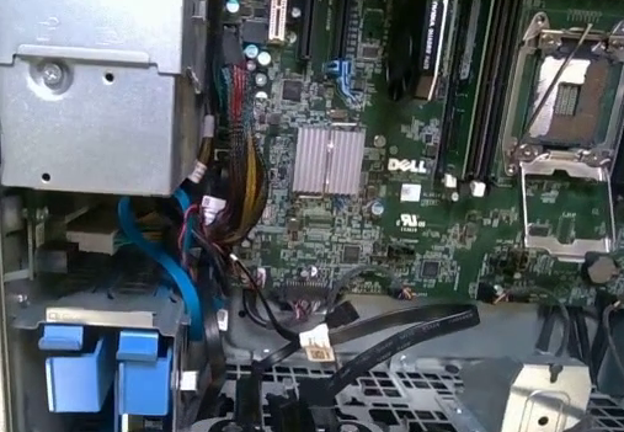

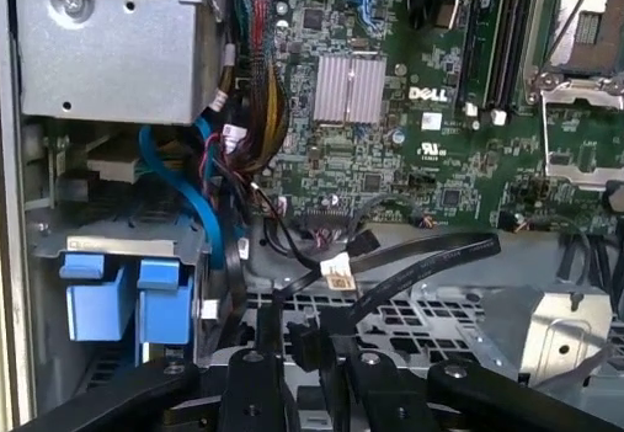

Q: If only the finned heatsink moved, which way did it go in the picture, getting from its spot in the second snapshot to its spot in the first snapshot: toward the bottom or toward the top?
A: toward the bottom
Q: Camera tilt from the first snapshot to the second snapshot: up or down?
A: down
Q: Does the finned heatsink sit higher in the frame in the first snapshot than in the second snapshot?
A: no
